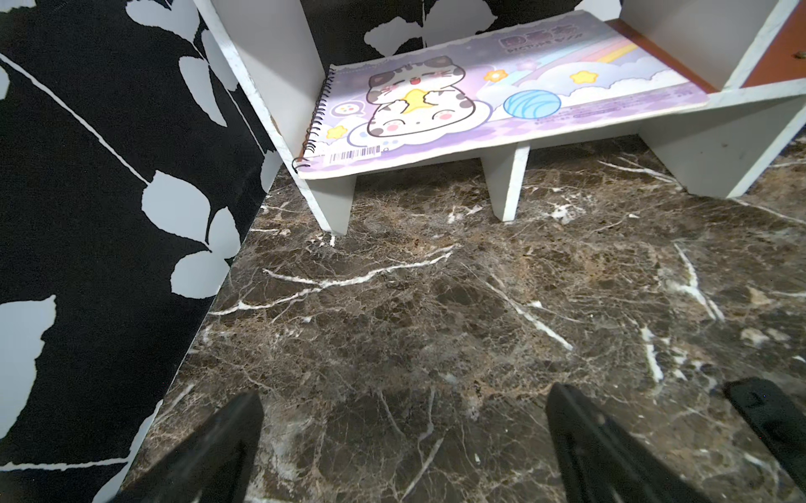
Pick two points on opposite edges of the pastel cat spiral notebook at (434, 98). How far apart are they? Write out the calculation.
Actual size ≈ 27.7 cm
Opposite edges: (312, 123), (652, 56)
Size in the image = √((652 - 312)² + (123 - 56)²) = 347 px
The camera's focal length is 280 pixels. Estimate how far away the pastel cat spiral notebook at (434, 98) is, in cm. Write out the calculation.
Depth = focal length · actual size / size in the image = 280 · 27.7 / 347 = 22.4 cm
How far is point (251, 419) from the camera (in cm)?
9.0
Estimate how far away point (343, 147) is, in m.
0.23
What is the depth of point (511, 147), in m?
0.24
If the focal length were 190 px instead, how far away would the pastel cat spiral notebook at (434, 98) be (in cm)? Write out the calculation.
Depth = focal length · actual size / size in the image = 190 · 27.7 / 347 = 15.2 cm
